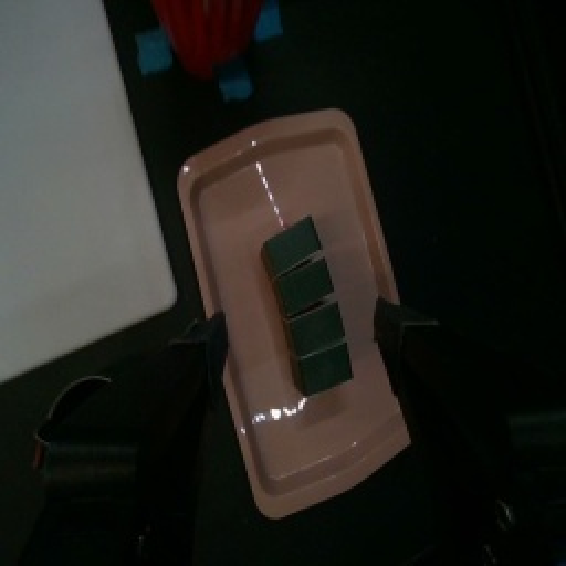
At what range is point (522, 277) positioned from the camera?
330 mm

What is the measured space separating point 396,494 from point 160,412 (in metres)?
0.269

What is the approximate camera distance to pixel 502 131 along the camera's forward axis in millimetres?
335

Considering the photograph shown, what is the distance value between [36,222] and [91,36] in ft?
0.378

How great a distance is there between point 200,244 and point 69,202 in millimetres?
98

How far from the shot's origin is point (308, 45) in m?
0.299

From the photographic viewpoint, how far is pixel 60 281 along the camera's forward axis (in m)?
0.249

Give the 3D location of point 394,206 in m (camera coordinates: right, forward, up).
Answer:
(0.097, 0.307, 0.051)

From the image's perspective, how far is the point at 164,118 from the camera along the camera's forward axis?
0.272m

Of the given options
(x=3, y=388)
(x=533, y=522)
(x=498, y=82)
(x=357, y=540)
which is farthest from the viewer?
(x=498, y=82)

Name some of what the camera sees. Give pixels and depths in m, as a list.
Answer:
- sushi roll [308,321]: 0.245 m
- pink tray [244,200]: 0.280 m

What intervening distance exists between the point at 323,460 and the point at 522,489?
22.5 cm

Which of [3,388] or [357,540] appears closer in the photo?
[3,388]

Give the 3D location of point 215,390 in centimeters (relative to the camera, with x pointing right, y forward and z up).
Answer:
(-2.5, 12.6, -2.9)

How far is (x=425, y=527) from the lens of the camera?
0.294 m

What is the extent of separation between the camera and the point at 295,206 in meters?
0.288

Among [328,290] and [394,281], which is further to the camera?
[394,281]

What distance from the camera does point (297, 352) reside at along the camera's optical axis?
243mm
